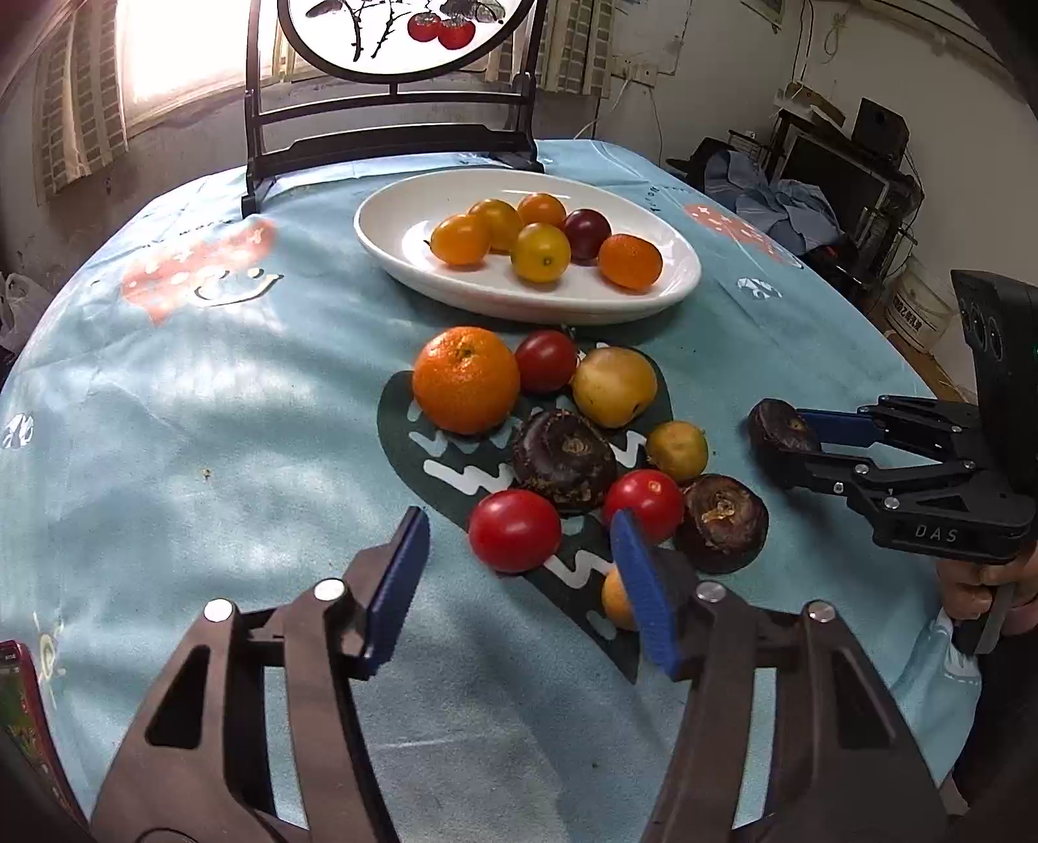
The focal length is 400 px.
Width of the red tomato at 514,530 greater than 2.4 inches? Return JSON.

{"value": false}

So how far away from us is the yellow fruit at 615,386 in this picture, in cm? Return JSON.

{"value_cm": 16.8}

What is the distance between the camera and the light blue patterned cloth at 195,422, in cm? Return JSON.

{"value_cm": 14.8}

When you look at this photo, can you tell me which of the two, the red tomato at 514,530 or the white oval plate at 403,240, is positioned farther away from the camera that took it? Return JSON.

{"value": "white oval plate"}

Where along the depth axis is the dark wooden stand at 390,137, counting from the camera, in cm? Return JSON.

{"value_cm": 38.5}

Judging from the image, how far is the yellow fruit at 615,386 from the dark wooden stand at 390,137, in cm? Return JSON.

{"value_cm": 43.9}

